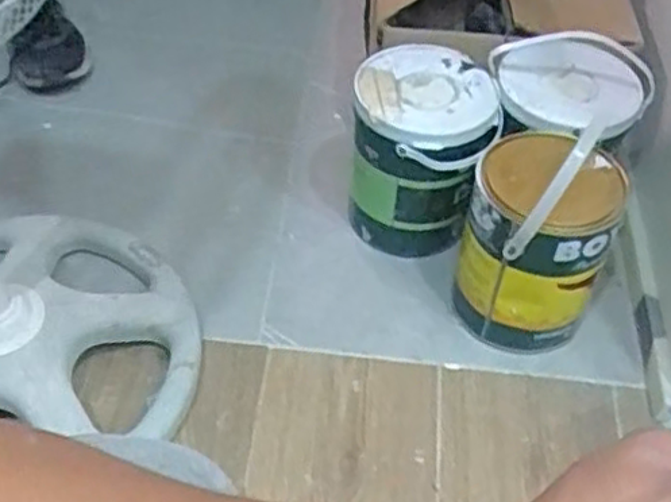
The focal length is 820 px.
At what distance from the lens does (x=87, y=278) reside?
3.325 feet

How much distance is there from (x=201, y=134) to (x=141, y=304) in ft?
1.251

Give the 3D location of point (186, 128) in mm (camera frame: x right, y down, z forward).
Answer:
(-229, -188, 1258)

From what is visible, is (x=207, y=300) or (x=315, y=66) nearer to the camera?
(x=207, y=300)

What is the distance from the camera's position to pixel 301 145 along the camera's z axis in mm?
1256

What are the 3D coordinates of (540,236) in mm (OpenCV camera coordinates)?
(213, -15, 859)

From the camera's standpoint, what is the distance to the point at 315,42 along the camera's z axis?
1.405 m

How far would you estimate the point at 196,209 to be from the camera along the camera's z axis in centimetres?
112.5

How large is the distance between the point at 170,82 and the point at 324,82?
0.254 m

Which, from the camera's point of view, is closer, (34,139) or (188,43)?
(34,139)

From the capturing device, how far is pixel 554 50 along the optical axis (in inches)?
40.49

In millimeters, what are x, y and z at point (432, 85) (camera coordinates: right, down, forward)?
(119, -203, 1008)

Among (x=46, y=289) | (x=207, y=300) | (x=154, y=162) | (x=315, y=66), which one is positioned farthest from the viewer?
(x=315, y=66)

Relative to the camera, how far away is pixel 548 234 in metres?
0.858

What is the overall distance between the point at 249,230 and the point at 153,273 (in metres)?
0.157

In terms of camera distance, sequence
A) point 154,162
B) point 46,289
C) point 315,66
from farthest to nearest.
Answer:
point 315,66 > point 154,162 > point 46,289

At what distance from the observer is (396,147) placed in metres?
0.959

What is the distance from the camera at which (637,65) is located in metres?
1.025

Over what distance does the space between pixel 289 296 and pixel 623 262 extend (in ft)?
1.476

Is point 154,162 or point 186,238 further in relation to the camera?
point 154,162

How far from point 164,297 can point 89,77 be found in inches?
20.57

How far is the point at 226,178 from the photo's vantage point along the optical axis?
118.2 cm

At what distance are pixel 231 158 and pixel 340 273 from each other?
27.2 cm
